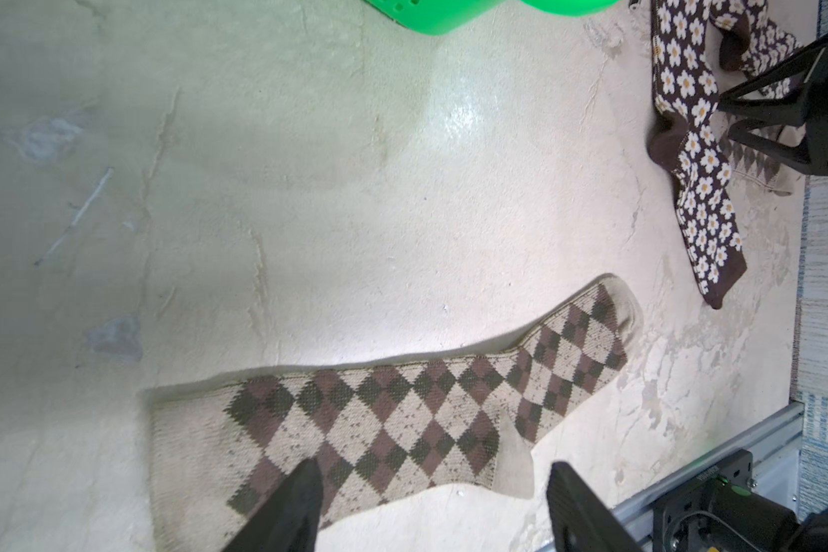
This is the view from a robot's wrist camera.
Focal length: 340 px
- How much approach distance remains between the fingertips and the green basket @ 421,17 in cm? Roughly is fine.
- The green basket @ 421,17 is 14 cm ahead.
- Find the gripper displacement, left-right and up-down in the camera view, that aligns it with the green basket @ 421,17. In cm, please. Roughly is fine.
- Move 1 cm left and 12 cm up to align with the green basket @ 421,17.
